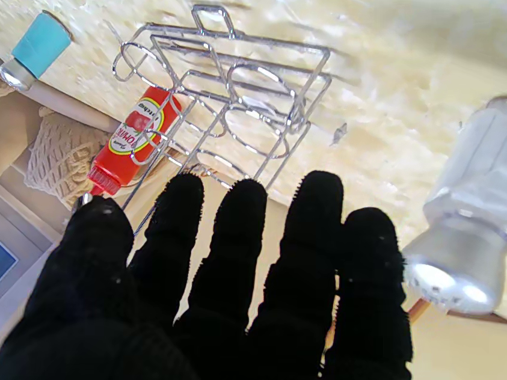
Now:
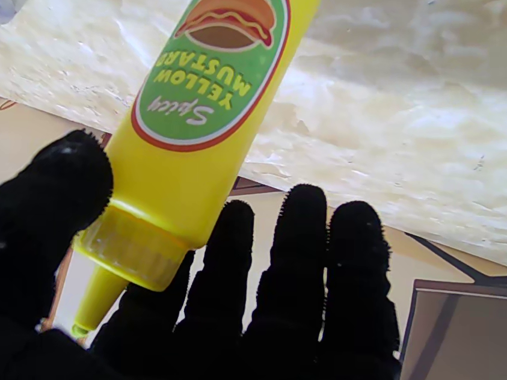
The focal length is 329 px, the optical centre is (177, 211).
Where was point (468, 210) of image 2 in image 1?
out of view
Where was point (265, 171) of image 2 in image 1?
out of view
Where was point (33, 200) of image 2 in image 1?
on the gripper
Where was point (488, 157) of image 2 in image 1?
out of view
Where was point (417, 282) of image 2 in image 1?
out of view
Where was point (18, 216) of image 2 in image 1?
on the gripper
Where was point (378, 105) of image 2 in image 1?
out of view
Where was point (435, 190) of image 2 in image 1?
out of view
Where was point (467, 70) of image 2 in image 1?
out of view
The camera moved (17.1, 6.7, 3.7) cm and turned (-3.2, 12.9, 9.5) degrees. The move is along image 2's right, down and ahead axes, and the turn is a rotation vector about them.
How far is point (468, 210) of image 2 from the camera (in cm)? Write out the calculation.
Match in image 1: out of view, so can't triangulate
Estimated depth ≈ 24.6 cm
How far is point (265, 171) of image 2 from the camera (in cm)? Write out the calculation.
Match in image 1: out of view, so can't triangulate
Estimated depth ≈ 34.0 cm
